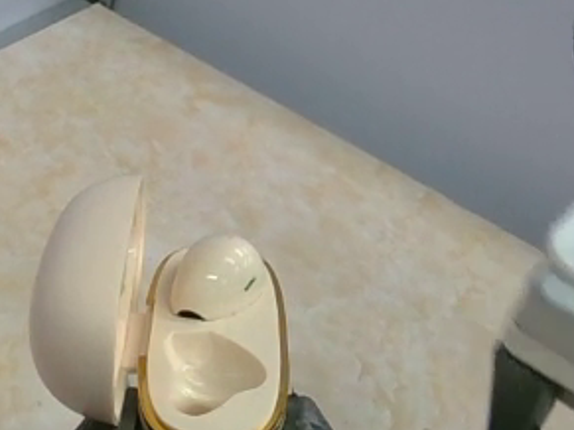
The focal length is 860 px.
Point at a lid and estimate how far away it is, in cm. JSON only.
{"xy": [85, 288], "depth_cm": 12.0}
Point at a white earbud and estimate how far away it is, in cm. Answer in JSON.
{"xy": [219, 279], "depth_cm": 13.9}
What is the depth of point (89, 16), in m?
0.841
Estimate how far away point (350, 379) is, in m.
0.588
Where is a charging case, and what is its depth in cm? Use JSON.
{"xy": [208, 365], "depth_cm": 13.2}
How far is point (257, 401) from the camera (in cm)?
12.5
